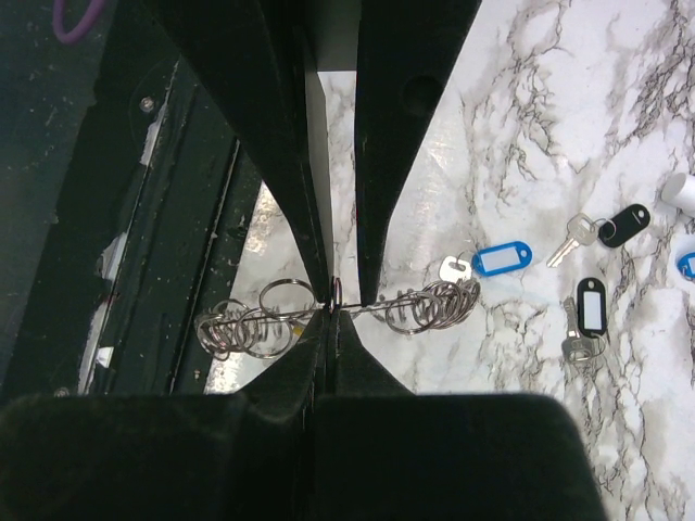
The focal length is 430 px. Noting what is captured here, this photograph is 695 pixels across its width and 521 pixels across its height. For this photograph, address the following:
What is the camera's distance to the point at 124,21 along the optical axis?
35.4 cm

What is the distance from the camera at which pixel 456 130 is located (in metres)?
0.353

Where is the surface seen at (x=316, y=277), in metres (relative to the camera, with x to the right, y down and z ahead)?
(-0.011, 0.005, 0.135)

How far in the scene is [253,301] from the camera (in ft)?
1.104

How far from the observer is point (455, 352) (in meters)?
0.337

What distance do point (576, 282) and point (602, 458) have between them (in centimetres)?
13.9

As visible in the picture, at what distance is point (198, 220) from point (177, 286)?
0.179 feet

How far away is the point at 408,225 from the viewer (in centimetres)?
34.5

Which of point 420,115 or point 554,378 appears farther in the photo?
point 554,378

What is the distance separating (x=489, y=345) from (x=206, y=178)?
0.264 metres

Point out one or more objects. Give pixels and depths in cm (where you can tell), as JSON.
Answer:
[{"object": "white label", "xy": [590, 307], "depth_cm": 33.9}, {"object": "blue tag", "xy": [500, 258], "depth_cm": 34.0}, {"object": "black tag", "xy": [624, 225], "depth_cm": 34.4}, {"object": "keyring", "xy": [434, 306]}]

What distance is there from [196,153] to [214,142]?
0.017 metres

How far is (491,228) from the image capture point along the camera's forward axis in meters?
0.346

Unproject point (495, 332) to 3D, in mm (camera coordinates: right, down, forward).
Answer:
(116, 56, 339)

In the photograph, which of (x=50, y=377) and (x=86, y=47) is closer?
(x=50, y=377)

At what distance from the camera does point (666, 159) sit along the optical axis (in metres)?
0.354

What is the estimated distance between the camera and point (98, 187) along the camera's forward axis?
0.342 metres

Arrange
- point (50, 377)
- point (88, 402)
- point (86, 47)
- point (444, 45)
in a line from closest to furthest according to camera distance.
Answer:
1. point (88, 402)
2. point (444, 45)
3. point (50, 377)
4. point (86, 47)
